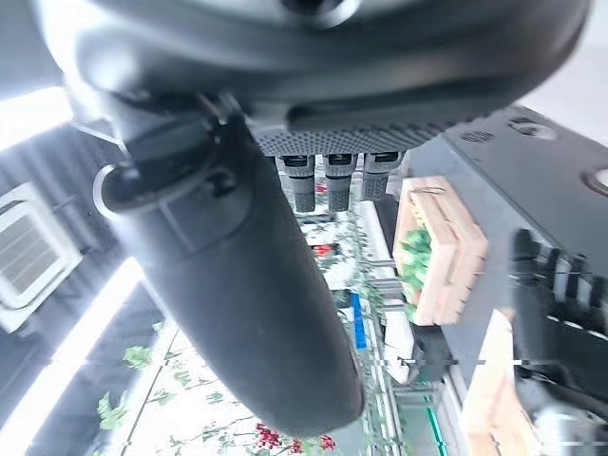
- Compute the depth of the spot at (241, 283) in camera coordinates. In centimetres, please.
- Approximately 6.8 cm
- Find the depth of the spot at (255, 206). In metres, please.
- Approximately 0.065 m
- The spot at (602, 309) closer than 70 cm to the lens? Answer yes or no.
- Yes
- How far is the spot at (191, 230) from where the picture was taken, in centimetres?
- Approximately 6.0 cm
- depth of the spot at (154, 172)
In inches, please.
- Approximately 2.3 in
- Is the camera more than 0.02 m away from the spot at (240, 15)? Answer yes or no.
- Yes
